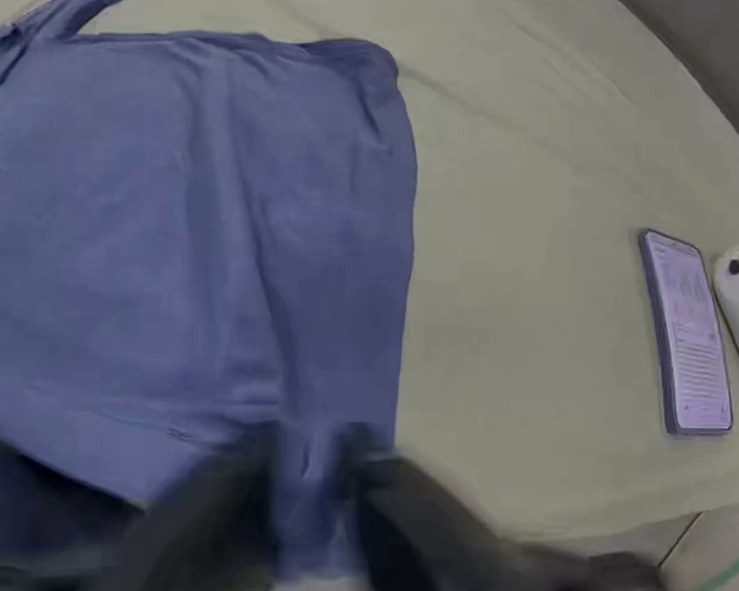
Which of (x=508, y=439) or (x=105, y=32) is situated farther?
(x=105, y=32)

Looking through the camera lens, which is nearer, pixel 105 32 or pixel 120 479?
pixel 120 479

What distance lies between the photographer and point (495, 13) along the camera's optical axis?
0.43m

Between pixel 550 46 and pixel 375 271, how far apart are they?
43.1cm

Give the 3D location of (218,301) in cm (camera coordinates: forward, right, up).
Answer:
(18.8, -7.5, -0.4)

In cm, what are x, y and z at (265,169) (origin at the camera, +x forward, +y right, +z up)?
(23.2, -6.5, 7.9)

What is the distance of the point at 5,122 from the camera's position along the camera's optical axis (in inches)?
8.25

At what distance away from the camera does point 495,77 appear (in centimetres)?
33.6

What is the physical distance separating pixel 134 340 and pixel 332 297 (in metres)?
0.10

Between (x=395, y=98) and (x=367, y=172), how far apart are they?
0.288 ft

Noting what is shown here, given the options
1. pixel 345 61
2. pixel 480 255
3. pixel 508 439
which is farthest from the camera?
pixel 345 61

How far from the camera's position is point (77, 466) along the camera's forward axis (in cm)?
14.4

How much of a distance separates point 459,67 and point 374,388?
0.31 metres

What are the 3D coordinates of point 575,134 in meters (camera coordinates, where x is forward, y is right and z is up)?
(0.318, 0.197, 0.144)

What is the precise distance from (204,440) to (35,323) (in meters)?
0.12

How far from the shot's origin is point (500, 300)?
224mm

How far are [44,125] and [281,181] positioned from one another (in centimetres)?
20.8

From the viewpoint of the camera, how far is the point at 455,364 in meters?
0.20

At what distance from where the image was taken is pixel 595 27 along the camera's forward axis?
0.52 meters

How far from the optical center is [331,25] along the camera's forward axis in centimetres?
33.1

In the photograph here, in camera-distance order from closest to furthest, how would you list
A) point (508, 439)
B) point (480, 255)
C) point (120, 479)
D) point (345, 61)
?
point (120, 479)
point (508, 439)
point (480, 255)
point (345, 61)

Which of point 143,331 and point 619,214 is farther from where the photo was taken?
point 619,214

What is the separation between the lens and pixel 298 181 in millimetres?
233
